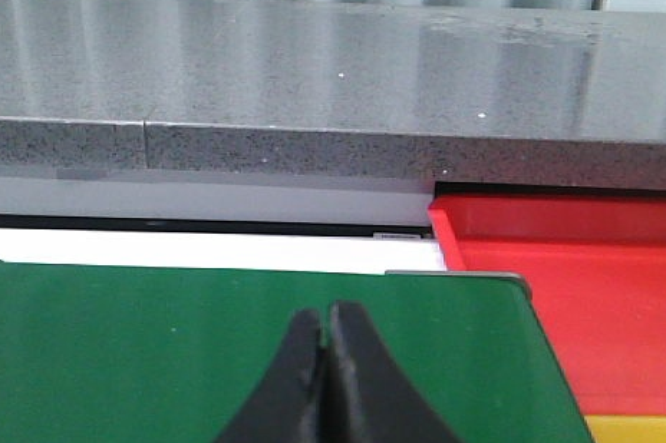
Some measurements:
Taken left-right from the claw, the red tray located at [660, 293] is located 9.1 in right.
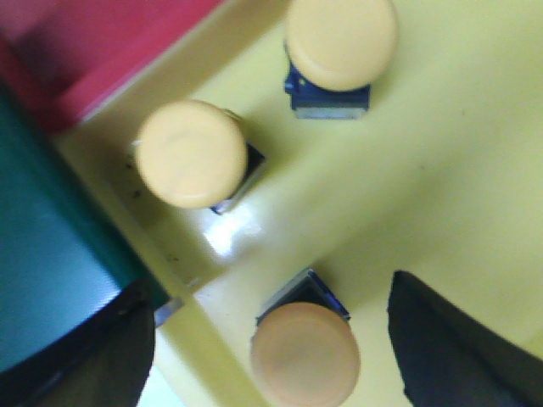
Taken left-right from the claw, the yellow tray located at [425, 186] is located 3.0 in right.
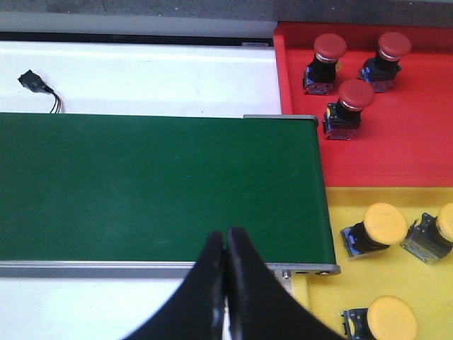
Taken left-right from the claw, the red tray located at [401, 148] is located 8.3 in right.
